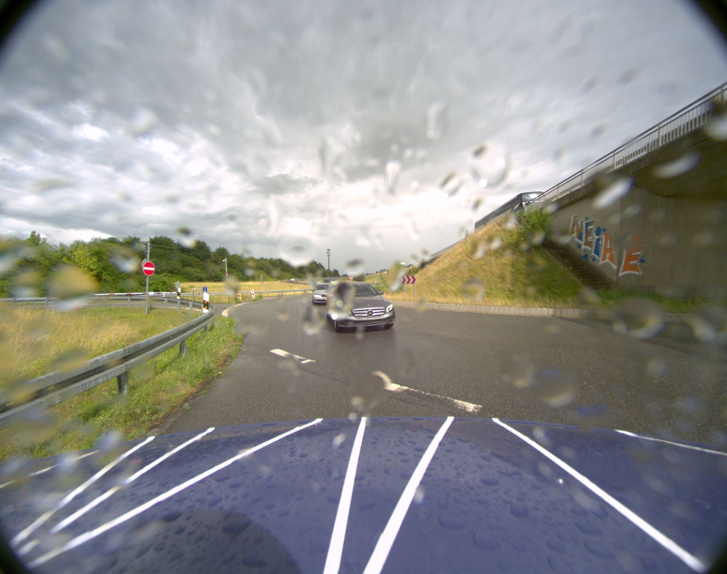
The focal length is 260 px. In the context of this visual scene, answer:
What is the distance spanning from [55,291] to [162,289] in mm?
10325

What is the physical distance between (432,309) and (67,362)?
11904mm

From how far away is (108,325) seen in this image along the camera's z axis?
36.3 feet

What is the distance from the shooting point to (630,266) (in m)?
12.5

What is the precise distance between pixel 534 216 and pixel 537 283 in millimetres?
4853

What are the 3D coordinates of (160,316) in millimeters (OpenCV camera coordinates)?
(-10632, 1400, 13247)

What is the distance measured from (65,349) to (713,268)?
25.6 metres

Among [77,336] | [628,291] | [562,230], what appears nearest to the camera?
[77,336]

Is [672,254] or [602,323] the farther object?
[672,254]

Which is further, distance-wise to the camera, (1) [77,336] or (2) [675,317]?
(1) [77,336]

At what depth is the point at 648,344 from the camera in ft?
19.0

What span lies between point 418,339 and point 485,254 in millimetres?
13870

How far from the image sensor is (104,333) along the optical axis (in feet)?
31.4

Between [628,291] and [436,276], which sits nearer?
[628,291]

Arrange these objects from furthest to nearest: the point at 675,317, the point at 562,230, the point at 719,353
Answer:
the point at 562,230 > the point at 675,317 > the point at 719,353

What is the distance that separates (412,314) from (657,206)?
1294 centimetres

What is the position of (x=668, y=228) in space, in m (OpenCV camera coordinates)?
(14.49, -2.92, 12.18)

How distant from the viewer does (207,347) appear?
6260mm

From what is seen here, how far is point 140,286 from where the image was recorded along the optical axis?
35.6 meters

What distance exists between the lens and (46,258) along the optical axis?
101 ft

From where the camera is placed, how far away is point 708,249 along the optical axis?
1197 cm

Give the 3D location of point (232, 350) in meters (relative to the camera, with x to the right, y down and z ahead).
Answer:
(-3.36, 1.53, 6.49)

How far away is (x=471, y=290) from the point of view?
1526 centimetres
